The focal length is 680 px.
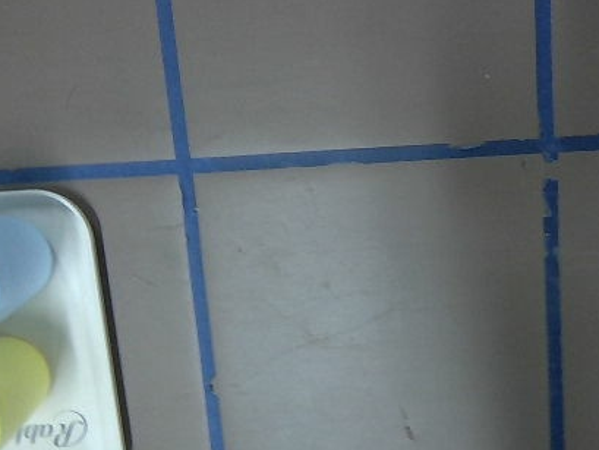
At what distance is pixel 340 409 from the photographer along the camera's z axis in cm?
47.2

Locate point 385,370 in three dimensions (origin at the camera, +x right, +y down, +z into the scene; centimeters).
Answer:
(6.0, 10.0, 46.3)

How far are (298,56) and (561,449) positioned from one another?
32.1cm

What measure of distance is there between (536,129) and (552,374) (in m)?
0.166

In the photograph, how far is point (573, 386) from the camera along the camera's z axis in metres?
0.445

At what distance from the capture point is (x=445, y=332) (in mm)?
453

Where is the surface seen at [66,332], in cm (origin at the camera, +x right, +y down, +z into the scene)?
(-16.1, 7.5, 48.8)

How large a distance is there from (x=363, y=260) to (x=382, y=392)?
95 millimetres

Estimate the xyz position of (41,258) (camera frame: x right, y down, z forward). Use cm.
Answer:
(-16.9, 2.3, 46.6)

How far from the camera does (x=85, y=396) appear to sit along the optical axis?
19.44 inches

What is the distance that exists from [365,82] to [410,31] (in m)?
0.042

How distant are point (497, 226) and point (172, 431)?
0.271m

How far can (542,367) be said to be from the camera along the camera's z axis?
447 mm

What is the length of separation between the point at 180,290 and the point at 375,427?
166 millimetres

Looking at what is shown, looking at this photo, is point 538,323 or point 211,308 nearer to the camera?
point 538,323

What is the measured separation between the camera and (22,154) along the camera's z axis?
1.568ft

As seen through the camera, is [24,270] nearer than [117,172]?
Yes

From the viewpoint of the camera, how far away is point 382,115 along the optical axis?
0.439 metres

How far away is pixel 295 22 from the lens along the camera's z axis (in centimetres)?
43.9

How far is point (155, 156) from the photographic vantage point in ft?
1.525
